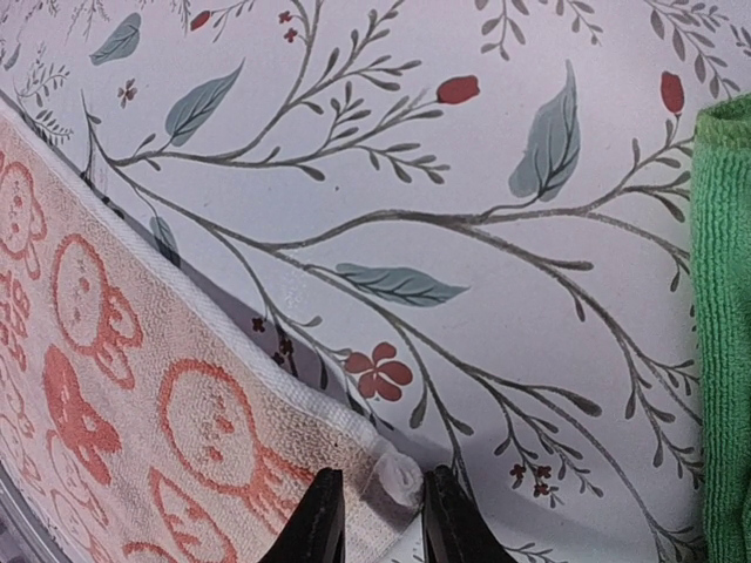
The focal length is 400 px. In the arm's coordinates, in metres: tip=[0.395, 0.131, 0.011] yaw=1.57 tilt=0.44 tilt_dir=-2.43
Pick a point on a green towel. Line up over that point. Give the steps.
Green towel: at (721, 192)
Going straight down, the gripper lands at: (384, 480)
Error right in the picture ≈ 0.068 m
Error up in the picture ≈ 0.070 m
Picture right, in the arm's axes = (cos(yaw), sin(yaw)) = (cos(1.57), sin(1.57)) = (0.001, 1.000)
Picture up, in the arm's axes = (-sin(yaw), cos(yaw)) = (-1.000, 0.001)
Move = error right * picture right + error up * picture up = 0.068 * (0.001, 1.000) + 0.070 * (-1.000, 0.001) = (-0.070, 0.068) m
Goal = tip + move = (0.395, 0.131) + (-0.070, 0.068) = (0.325, 0.199) m
Distance to move = sqrt((-0.070)^2 + 0.068^2) = 0.098 m
Lined up before moving (within 0.02 m)? 0.098 >= 0.02, so no
